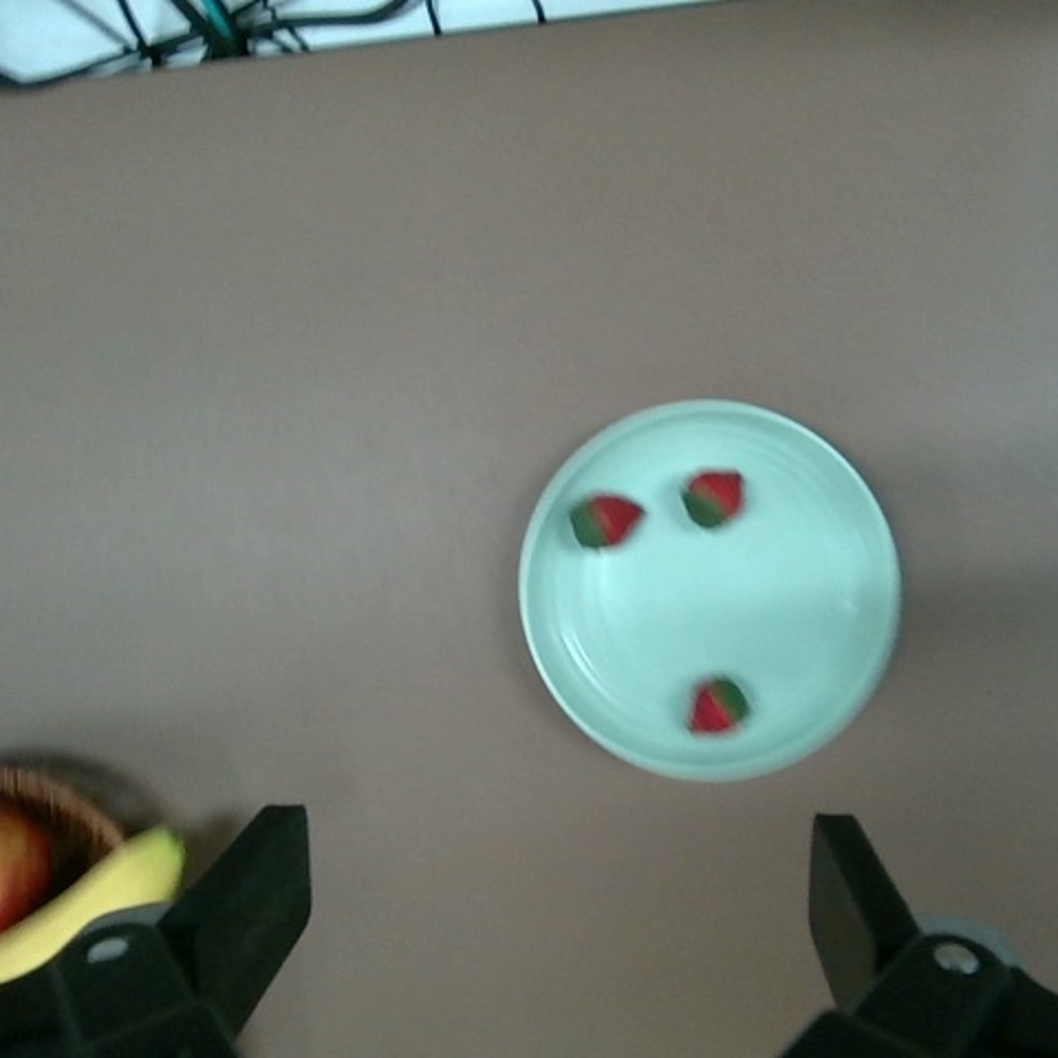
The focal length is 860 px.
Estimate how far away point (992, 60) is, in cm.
46.3
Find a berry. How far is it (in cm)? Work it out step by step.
Location: (605, 519)
Edge pixels: (571, 521), (638, 521)
Span in the image = 638 - 571 = 67 px
Actual span ≈ 3.6 cm
Depth = focal length × actual span / span in the image = 860 × 3.6 / 67 = 46.2 cm
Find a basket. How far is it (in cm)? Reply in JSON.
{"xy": [56, 790], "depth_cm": 45.4}
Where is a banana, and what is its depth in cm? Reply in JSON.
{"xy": [93, 900], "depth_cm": 42.3}
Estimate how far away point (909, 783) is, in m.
0.480
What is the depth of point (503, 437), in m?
0.477
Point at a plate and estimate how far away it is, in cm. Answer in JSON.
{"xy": [799, 598], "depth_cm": 47.2}
